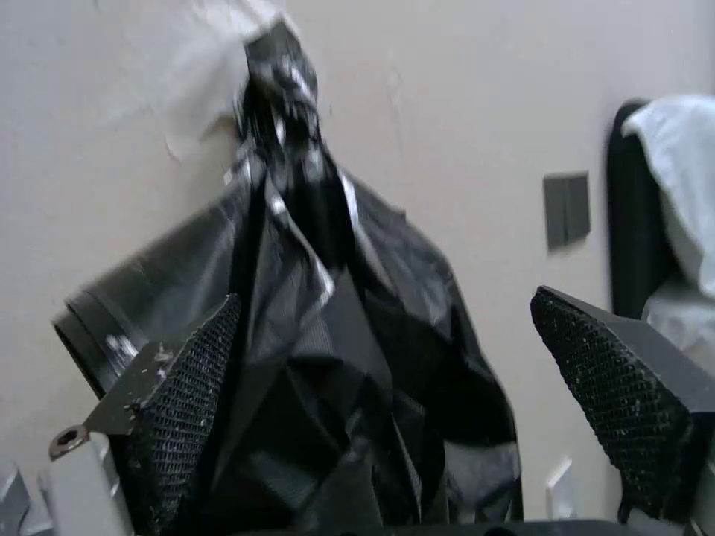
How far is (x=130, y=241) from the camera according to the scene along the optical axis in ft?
0.72
